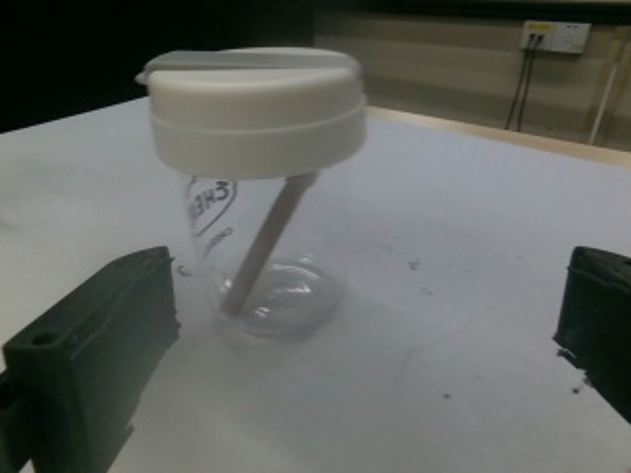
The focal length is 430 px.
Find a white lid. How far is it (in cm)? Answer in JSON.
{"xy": [249, 123], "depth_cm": 13.2}
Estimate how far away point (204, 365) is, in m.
0.185
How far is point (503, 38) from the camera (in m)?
1.309
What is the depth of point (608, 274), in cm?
7.3
